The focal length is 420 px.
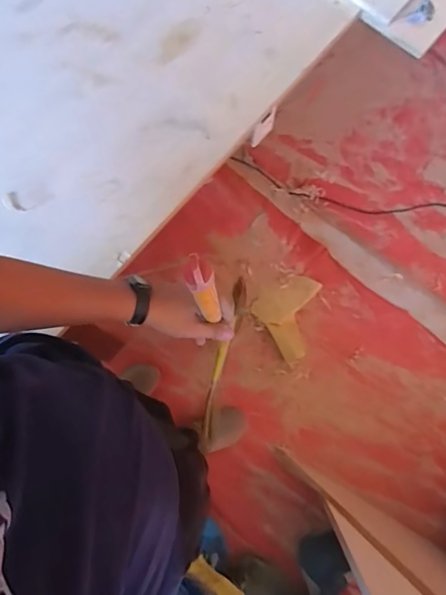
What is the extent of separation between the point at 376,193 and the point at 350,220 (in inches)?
5.49

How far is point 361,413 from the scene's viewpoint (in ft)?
4.797

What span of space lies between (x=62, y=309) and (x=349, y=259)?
126.0cm

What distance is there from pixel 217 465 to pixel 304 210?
960 mm

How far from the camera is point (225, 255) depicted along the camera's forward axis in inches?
61.18

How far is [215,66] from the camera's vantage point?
79.8 centimetres

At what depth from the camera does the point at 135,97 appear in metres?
0.783

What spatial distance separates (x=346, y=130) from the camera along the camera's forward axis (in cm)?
165.8

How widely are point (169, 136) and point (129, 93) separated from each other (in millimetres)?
113

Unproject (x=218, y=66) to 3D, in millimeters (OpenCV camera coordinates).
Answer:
(-8, -438, 799)

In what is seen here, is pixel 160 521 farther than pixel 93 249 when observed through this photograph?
No

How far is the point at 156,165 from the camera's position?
759 millimetres

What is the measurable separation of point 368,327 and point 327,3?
1.009 metres

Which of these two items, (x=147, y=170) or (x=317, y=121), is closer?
(x=147, y=170)

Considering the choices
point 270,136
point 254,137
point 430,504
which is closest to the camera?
point 254,137

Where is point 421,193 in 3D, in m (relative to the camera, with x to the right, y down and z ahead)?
(0.754, -0.395, 1.601)

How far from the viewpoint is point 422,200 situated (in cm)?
159.8

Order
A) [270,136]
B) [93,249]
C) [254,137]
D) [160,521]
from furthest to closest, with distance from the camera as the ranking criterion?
[270,136] > [254,137] > [93,249] > [160,521]

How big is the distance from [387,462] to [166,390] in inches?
31.25

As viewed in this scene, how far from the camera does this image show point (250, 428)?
1446 millimetres

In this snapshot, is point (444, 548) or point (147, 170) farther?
point (444, 548)

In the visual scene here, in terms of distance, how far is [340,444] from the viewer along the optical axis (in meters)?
1.454

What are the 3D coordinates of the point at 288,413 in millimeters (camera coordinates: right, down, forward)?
(225, 398, 1445)
